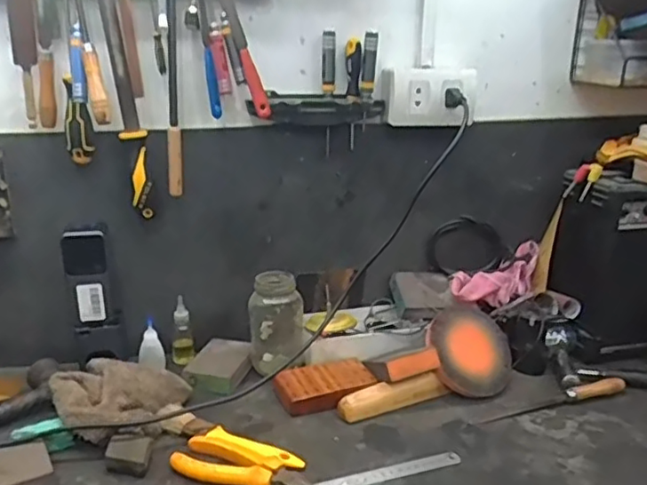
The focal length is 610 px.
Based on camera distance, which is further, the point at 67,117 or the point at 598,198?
the point at 598,198

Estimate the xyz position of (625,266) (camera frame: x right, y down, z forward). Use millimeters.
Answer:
(457, 36, 929)

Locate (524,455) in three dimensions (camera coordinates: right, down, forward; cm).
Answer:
(22.6, 23.9, 68.8)

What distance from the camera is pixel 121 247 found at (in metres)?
0.821

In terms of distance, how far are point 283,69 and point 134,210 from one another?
10.88 inches

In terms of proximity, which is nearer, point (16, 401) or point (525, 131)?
point (16, 401)

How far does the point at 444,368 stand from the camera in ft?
2.589

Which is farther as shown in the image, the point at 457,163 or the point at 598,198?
the point at 457,163

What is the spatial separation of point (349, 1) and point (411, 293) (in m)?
0.411

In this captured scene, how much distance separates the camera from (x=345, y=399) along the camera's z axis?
74.6 centimetres

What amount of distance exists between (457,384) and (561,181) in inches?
13.83

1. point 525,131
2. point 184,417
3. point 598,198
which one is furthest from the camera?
point 525,131

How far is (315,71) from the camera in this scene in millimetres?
827

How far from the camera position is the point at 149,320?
83.0cm

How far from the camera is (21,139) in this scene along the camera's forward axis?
0.760 metres

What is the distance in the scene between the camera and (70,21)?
72.5cm

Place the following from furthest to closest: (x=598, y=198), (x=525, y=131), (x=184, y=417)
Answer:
(x=525, y=131) > (x=598, y=198) > (x=184, y=417)

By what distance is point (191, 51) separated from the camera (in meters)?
0.772

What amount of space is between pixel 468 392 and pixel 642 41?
48.6 centimetres

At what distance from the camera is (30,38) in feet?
2.375

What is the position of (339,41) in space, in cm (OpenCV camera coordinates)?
(2.1, -26.8, 81.6)

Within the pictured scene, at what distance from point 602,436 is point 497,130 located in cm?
44.4

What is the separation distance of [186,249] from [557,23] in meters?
0.652
